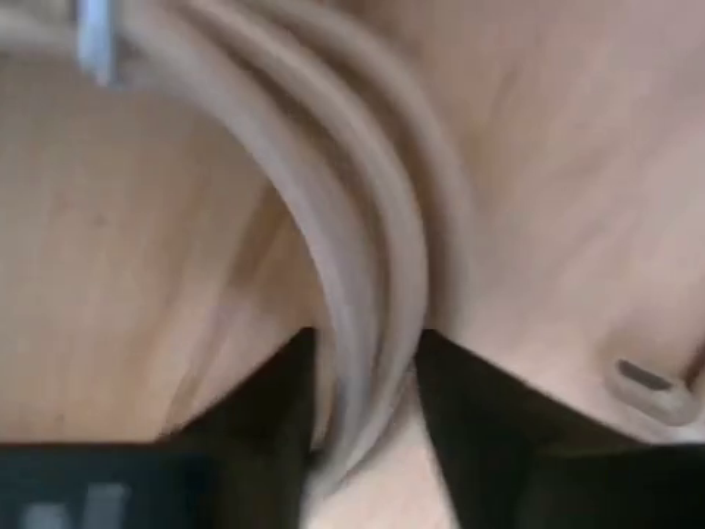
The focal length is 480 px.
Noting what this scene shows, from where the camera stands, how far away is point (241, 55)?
73mm

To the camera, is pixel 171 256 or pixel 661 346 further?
pixel 661 346

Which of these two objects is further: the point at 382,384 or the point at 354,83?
the point at 382,384

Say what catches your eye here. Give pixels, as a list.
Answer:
- coiled USB cable (353, 265)

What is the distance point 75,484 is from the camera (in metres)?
0.035

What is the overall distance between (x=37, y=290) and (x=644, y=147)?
0.116 metres

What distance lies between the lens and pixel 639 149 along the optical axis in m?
0.091

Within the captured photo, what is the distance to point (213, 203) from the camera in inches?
3.26

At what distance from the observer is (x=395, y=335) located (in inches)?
3.90

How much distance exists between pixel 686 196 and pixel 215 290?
95 mm

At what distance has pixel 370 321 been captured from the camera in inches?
3.68

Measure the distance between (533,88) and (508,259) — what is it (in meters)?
0.032

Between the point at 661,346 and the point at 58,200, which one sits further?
the point at 661,346

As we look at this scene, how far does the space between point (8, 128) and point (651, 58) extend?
0.106m

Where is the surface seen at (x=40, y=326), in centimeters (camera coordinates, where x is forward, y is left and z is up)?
(9.0, 6.1, -1.2)

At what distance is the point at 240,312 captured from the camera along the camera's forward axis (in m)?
0.094

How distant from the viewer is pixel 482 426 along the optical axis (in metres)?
0.073

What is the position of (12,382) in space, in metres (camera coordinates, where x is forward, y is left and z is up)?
(0.096, 0.072, -0.025)
